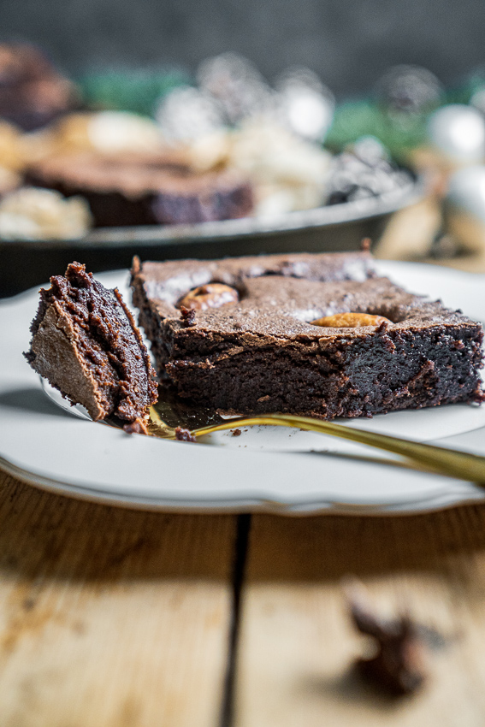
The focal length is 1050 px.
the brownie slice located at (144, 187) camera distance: 34.2 cm
